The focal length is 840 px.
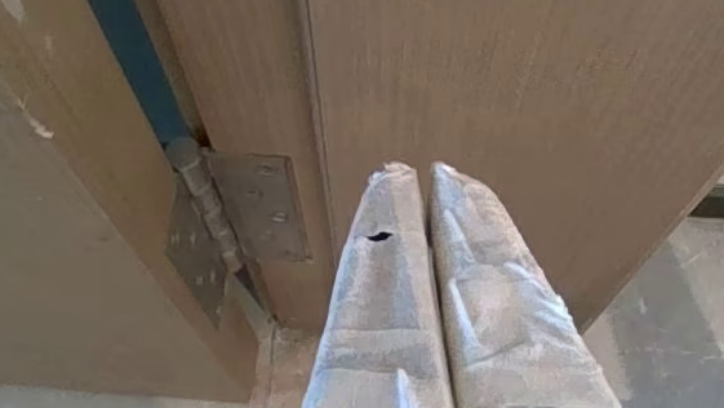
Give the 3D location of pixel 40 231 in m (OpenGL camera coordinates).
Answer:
(-0.136, -0.012, -0.354)

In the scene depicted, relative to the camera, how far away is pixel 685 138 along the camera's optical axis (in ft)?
1.181

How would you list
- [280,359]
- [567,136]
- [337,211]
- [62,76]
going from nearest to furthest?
[62,76] < [567,136] < [337,211] < [280,359]

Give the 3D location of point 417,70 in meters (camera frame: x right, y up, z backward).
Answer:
(0.022, 0.051, -0.328)

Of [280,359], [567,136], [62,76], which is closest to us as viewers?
[62,76]

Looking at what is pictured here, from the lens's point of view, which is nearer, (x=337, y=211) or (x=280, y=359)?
(x=337, y=211)

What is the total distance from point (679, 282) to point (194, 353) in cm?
45.4

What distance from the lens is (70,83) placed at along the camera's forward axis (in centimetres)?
28.4

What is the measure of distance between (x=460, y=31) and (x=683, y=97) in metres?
0.096

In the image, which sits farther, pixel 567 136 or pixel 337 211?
pixel 337 211

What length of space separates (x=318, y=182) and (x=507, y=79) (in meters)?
0.145

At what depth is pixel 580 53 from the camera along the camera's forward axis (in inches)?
12.17

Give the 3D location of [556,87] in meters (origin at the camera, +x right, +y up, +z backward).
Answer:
(0.076, 0.045, -0.330)

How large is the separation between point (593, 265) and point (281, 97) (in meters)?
0.236

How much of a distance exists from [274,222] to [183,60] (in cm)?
16.9

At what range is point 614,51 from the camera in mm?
306

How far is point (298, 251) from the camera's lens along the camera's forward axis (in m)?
0.543

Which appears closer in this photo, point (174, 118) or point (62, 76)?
point (62, 76)

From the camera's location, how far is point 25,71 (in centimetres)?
25.3

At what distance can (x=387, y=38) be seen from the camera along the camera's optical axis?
0.310 m

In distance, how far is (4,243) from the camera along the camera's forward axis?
1.218ft

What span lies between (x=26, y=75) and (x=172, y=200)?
165 millimetres

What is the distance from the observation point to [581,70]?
31.9 centimetres
